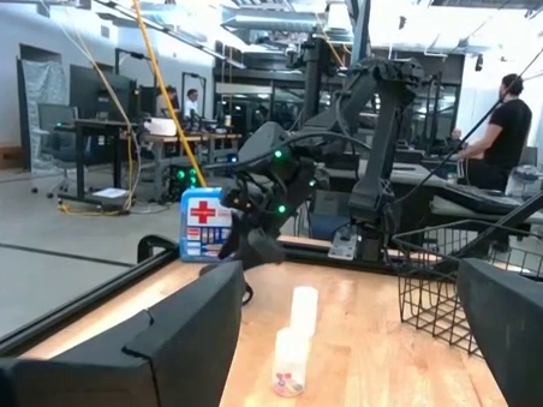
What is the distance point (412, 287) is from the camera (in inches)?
27.19

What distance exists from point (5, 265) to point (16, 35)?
4.522 m

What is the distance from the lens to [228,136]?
5887mm

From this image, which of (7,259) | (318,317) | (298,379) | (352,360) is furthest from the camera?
(7,259)

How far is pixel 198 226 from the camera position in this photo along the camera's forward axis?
0.740 m

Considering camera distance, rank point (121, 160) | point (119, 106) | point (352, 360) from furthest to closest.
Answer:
1. point (121, 160)
2. point (119, 106)
3. point (352, 360)

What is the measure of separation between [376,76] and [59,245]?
3367 millimetres

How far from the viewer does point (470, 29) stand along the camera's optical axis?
4665mm

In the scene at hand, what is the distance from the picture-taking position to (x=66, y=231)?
374.6 centimetres

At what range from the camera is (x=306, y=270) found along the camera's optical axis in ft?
2.464

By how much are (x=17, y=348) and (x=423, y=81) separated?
2.398 feet

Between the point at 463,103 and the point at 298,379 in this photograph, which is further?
the point at 463,103

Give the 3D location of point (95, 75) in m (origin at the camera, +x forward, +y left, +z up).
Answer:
(4.721, 2.008, 1.484)

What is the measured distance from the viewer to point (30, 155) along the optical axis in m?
5.999

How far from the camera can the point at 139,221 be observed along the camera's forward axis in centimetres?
420.6

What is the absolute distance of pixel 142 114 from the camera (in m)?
4.972

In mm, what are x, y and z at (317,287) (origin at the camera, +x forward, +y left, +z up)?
(672, -82, -146)

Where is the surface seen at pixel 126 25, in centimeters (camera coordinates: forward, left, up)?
(598.5, 211.1, 262.6)

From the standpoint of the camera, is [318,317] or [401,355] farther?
[318,317]

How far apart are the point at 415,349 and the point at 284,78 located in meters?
5.708

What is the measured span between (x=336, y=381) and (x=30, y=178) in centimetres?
628.2

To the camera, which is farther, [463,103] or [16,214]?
[463,103]

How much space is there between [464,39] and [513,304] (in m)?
5.722
